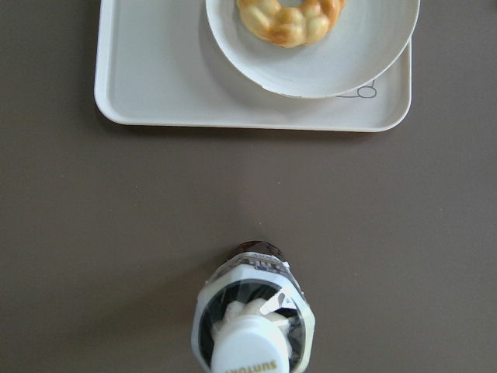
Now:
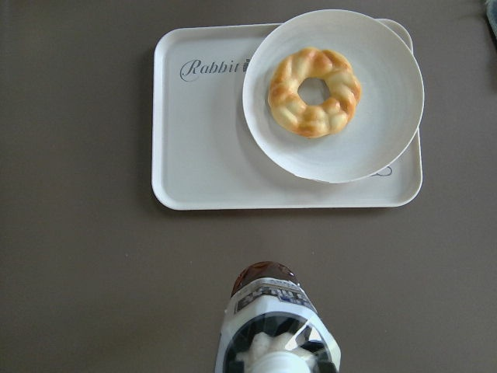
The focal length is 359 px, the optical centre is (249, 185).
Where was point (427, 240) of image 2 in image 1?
[412, 173]
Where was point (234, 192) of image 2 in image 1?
[191, 108]
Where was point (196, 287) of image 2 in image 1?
[141, 215]
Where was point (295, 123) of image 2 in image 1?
[266, 25]
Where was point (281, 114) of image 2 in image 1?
[250, 15]
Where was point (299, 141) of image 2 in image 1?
[271, 51]
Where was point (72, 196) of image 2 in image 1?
[2, 105]
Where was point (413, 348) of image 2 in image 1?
[387, 295]
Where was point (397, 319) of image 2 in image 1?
[371, 262]
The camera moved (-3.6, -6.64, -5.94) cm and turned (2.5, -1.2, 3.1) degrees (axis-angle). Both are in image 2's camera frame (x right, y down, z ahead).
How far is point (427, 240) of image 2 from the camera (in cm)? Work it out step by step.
In image 1: (412, 173)
Lens distortion: small
With the camera's turn undone = (412, 173) rotated by (-2.5, 1.2, -3.1) degrees = (421, 180)
Disparity in y = 180 - 240 = -60 px
Pixels from centre = 180 - 185 = -5 px
Depth = (focal length × move down - pixels from centre × move ahead) / disparity = (359 × (-6.64) - (-5) × (-5.94)) / (-60) = (-2383.76 - 29.7) / (-60) = -2413.46 / (-60) = 40.2 cm
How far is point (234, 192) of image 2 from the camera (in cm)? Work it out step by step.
In image 1: (191, 108)
Lens distortion: small
With the camera's turn undone = (191, 108) rotated by (-2.5, 1.2, -3.1) degrees = (196, 127)
Disparity in y = 127 - 192 = -65 px
Pixels from centre = 127 - 185 = -58 px
Depth = (focal length × move down - pixels from centre × move ahead) / disparity = (359 × (-6.64) - (-58) × (-5.94)) / (-65) = (-2383.76 - 344.52) / (-65) = -2728.28 / (-65) = 42.0 cm
